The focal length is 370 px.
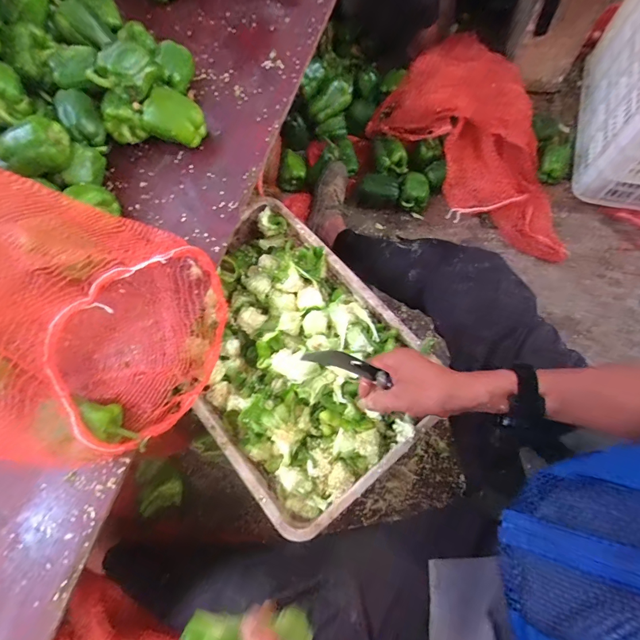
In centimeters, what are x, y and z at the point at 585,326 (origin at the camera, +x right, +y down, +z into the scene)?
(62.2, 1.5, 86.5)

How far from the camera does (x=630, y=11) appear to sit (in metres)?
0.855

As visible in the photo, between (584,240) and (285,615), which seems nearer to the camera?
(285,615)

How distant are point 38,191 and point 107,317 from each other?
0.216 m

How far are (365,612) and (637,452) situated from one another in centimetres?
37.2

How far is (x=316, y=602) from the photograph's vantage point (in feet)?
1.637

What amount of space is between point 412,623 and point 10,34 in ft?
3.631

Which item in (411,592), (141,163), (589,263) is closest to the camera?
(411,592)

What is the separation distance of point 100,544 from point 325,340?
622 mm

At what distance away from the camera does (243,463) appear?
22.95 inches

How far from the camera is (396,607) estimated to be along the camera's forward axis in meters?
0.479

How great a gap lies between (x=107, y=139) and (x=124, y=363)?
434 millimetres

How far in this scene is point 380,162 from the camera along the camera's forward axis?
1.000 metres

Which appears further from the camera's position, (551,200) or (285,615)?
(551,200)

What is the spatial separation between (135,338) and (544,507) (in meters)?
0.581

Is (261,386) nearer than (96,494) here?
No

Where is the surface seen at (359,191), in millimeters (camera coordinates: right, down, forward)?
(107, -349, 1003)

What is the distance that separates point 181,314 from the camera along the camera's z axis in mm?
577

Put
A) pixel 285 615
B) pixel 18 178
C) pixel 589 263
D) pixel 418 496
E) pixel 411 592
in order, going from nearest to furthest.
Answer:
pixel 285 615 → pixel 411 592 → pixel 18 178 → pixel 418 496 → pixel 589 263

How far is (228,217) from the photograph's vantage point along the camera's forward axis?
0.639 m

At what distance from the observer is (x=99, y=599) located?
28.93 inches

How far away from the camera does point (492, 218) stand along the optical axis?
36.89 inches

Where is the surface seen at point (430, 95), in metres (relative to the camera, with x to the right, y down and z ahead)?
(0.279, -0.569, 0.936)
